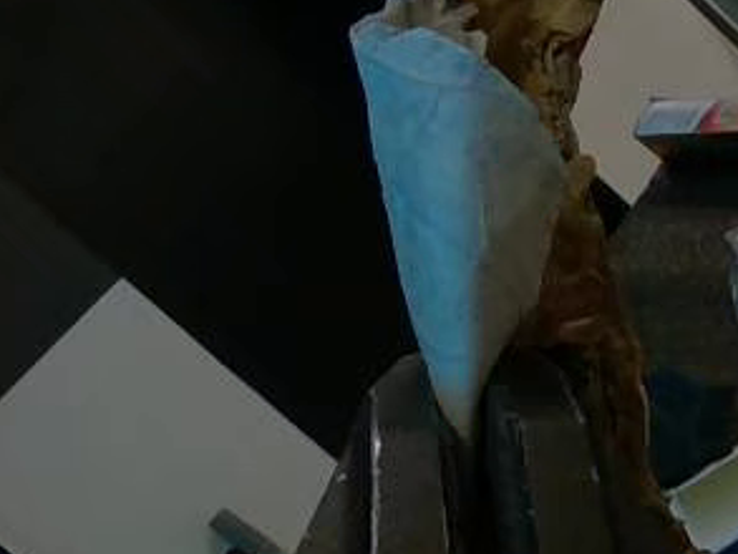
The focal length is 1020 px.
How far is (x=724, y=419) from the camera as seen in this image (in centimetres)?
33.6

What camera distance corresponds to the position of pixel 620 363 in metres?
0.108

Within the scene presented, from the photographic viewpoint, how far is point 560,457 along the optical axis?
0.079 meters

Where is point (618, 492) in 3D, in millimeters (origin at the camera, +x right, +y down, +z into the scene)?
(19, 16, 79)

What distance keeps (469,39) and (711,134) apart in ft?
1.426

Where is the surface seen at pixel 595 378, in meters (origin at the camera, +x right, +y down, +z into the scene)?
(0.023, 0.010, 0.106)

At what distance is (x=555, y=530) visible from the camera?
2.89 inches

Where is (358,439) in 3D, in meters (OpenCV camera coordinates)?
(-0.001, 0.014, 0.089)

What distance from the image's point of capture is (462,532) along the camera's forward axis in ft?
0.263

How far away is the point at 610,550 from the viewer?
2.87 inches

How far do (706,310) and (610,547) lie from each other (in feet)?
1.269

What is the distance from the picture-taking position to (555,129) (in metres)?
0.101

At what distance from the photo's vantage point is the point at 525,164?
3.58 inches

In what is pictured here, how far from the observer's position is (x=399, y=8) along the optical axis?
0.350 ft
